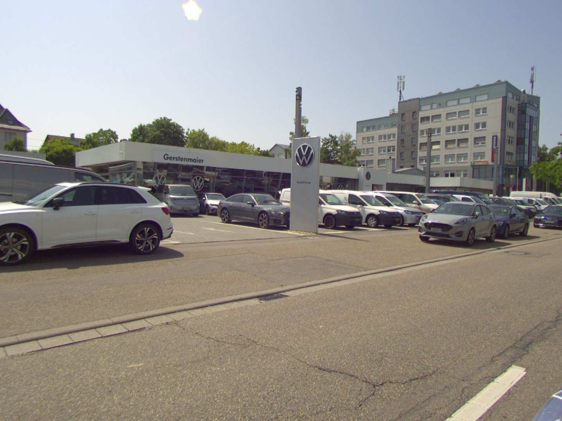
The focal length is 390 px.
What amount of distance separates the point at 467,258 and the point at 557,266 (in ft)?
6.90

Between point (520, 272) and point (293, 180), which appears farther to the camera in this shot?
point (293, 180)

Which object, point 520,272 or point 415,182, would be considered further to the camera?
point 415,182

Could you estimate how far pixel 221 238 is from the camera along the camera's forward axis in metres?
12.4

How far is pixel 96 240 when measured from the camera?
797 cm

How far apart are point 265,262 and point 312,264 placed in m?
1.10

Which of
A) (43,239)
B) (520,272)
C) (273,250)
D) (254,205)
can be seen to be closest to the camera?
(43,239)

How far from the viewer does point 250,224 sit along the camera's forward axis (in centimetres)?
1838

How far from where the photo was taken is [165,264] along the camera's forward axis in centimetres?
789

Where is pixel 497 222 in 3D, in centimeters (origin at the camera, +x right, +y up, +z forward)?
(866, -48, 1622)

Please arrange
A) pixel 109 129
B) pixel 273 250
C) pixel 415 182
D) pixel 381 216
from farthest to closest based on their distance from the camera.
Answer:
pixel 109 129 > pixel 415 182 > pixel 381 216 > pixel 273 250

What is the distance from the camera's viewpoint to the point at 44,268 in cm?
690

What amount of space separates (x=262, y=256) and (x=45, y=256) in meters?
4.79

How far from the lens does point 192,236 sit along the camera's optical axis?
12.6 metres

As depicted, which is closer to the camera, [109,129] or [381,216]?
[381,216]

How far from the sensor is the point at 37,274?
640 cm

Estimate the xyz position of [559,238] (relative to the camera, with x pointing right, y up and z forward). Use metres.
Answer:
(12.75, -1.25, 18.77)

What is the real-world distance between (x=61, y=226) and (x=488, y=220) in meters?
14.4

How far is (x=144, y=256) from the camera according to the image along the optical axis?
27.7 feet

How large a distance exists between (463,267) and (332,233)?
6543 millimetres

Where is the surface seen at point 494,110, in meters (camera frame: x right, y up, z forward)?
(41.96, 19.00, 79.41)

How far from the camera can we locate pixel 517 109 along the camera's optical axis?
80.8 m

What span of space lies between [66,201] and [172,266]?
341 centimetres
